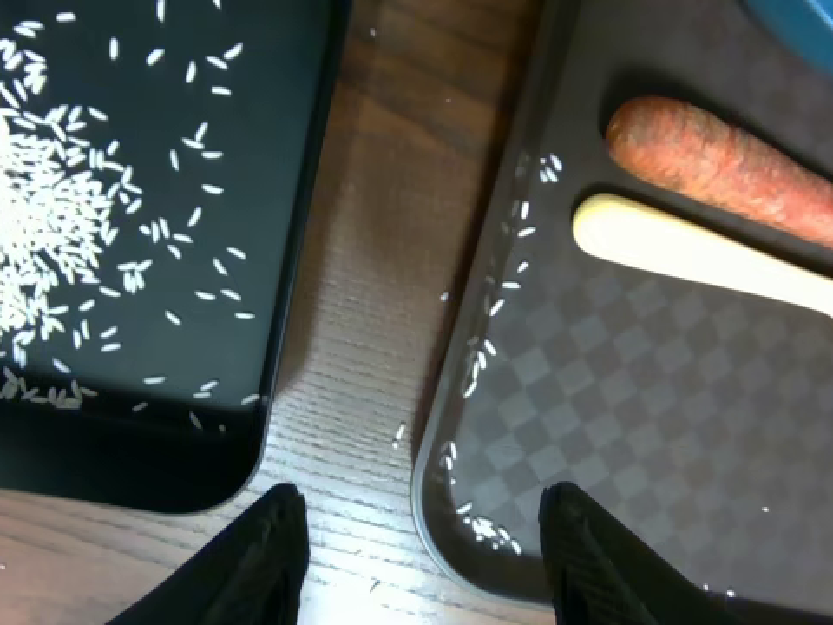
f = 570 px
Prompt: Determine the axial distance between the fingertips and the black tray @ (108, 453). Round it.
Response: 8cm.

Prompt: Looking down from my wrist, is the black tray @ (108, 453) off to my left? True or false?
Response: True.

